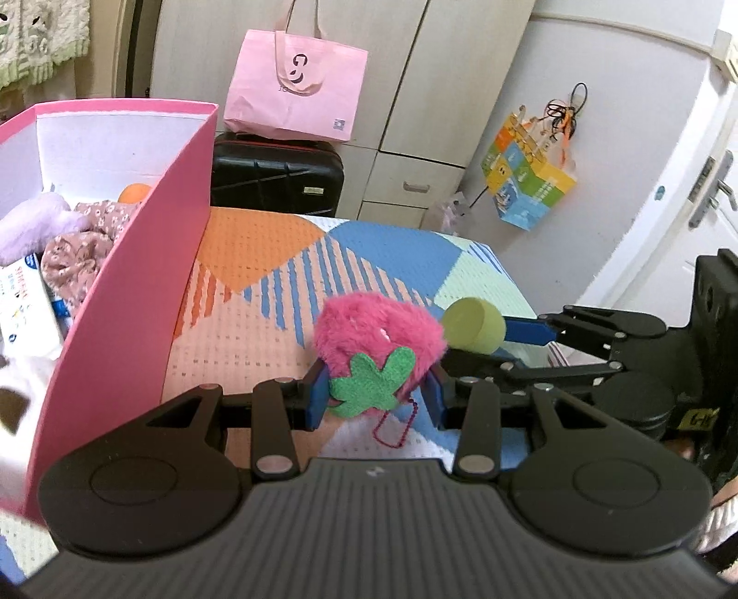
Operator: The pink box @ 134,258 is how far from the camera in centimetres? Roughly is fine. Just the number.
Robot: 11
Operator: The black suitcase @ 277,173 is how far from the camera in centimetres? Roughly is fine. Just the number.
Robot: 74
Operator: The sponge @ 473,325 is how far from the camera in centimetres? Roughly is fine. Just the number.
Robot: 21
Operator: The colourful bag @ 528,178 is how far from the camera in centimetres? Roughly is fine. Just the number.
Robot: 72
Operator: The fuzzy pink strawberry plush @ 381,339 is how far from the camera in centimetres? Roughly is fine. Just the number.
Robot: 14
